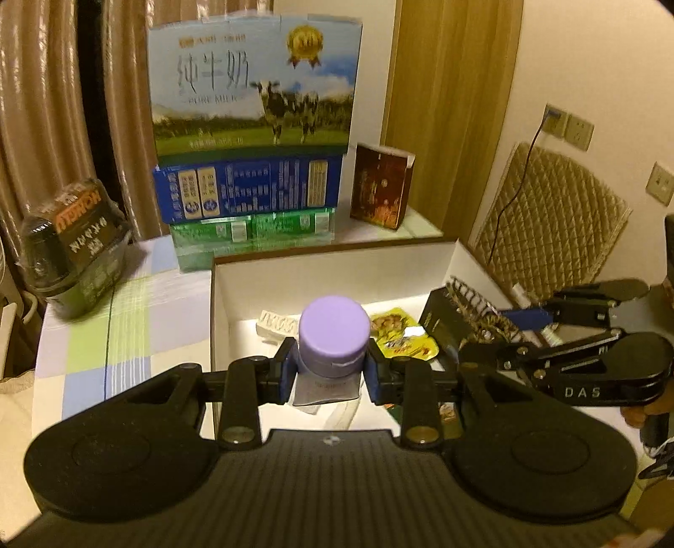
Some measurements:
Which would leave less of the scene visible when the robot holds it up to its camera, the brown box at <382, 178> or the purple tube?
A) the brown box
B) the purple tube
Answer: A)
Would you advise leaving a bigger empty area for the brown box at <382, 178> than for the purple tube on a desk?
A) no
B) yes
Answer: B)
